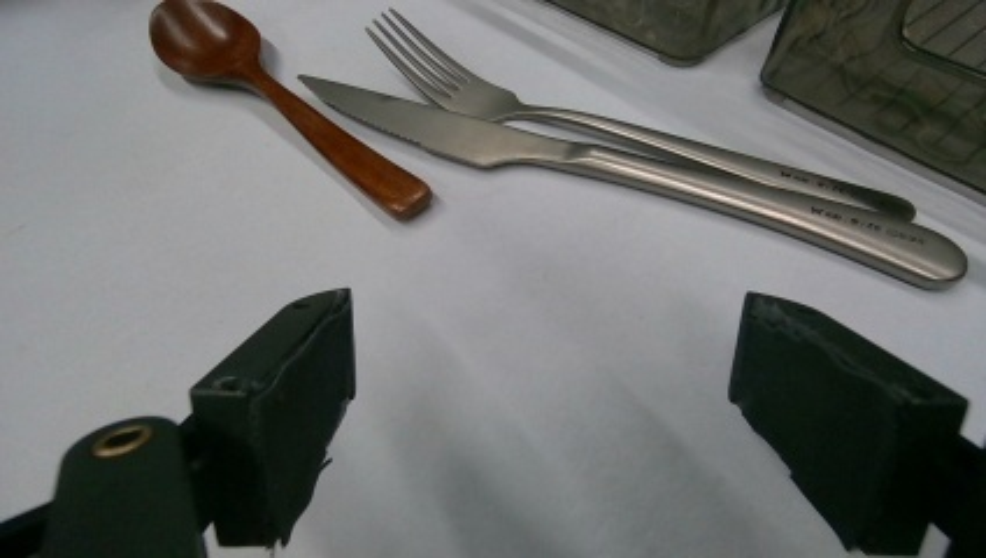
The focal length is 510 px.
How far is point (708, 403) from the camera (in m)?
0.119
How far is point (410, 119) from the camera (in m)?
0.188
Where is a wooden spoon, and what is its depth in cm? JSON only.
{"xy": [203, 38], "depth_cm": 21.7}
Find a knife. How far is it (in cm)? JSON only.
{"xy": [891, 245], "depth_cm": 13.6}
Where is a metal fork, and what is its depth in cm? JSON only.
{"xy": [456, 89], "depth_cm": 20.0}
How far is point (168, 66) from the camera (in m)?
0.217
